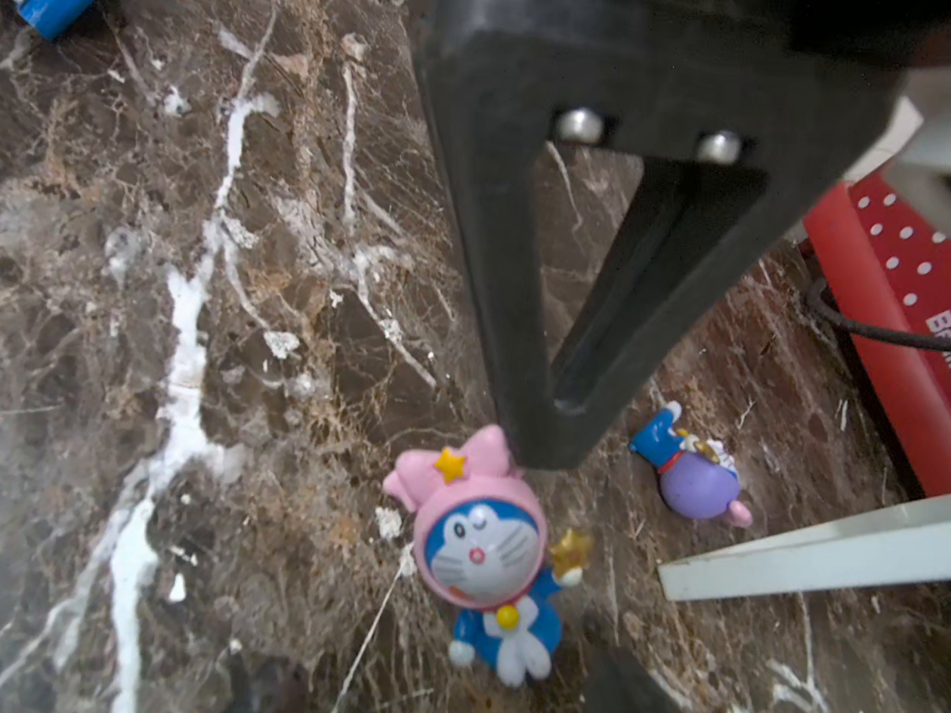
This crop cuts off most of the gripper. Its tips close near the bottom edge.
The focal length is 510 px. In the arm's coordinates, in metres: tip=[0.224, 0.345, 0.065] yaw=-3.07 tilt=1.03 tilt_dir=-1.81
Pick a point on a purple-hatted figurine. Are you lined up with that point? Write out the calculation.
Purple-hatted figurine: pixel (693, 479)
Spot straight below the gripper: (361, 676)
Error right in the image ≈ 0.116 m
Error up in the image ≈ 0.062 m
Image right, in the arm's axes = (cos(yaw), sin(yaw)) = (cos(-3.07), sin(-3.07)) = (-0.997, -0.072)
Image up, in the arm's axes = (-sin(yaw), cos(yaw)) = (0.072, -0.997)
Move = error right × image right + error up × image up = 0.116 × (-0.997, -0.072) + 0.062 × (0.072, -0.997) = (-0.111, -0.070) m
Target = tip + move = (0.224, 0.345) + (-0.111, -0.070) = (0.113, 0.275) m
Distance to move = √((-0.111)² + (-0.070)²) = 0.131 m
Lined up (within 0.02 m)? 0.131 ≥ 0.02, so no
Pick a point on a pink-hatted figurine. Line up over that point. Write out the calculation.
Pink-hatted figurine: pixel (482, 543)
Spot straight below the gripper: (361, 676)
Error right in the image ≈ 0.004 m
Error up in the image ≈ 0.022 m
Image right, in the arm's axes = (cos(yaw), sin(yaw)) = (cos(-3.07), sin(-3.07)) = (-0.997, -0.072)
Image up, in the arm's axes = (-sin(yaw), cos(yaw)) = (0.072, -0.997)
Move = error right × image right + error up × image up = 0.004 × (-0.997, -0.072) + 0.022 × (0.072, -0.997) = (-0.002, -0.022) m
Target = tip + move = (0.224, 0.345) + (-0.002, -0.022) = (0.222, 0.323) m
Distance to move = √((-0.002)² + (-0.022)²) = 0.022 m
Lined up before moving (within 0.02 m)? 0.022 ≥ 0.02, so no
